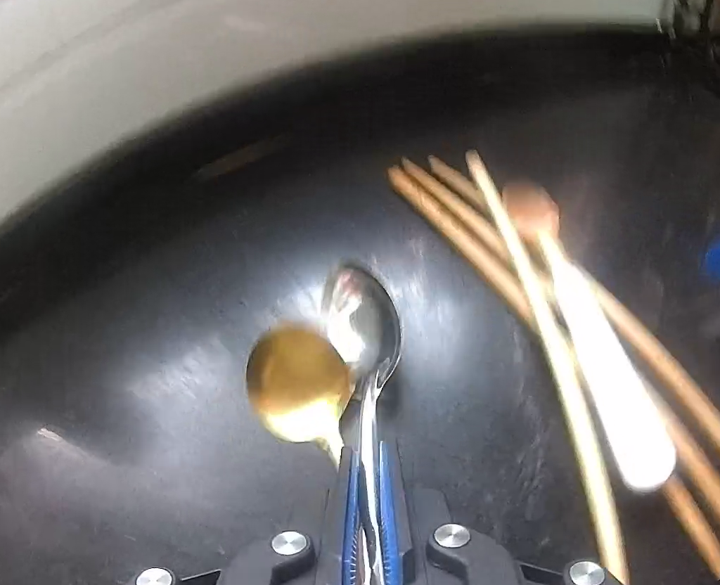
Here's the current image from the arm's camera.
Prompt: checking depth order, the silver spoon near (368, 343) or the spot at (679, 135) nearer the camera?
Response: the silver spoon near (368, 343)

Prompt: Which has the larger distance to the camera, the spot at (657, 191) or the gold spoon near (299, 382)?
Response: The spot at (657, 191) lies farther out.

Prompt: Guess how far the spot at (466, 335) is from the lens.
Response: I'd say 16.9 cm.

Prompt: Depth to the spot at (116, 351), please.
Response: Maybe 18.3 cm.

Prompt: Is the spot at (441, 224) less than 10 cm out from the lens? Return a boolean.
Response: False

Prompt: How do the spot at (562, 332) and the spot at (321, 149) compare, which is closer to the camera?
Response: The spot at (562, 332) sits closer.

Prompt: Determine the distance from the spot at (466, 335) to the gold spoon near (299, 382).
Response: My estimate is 7.0 cm.

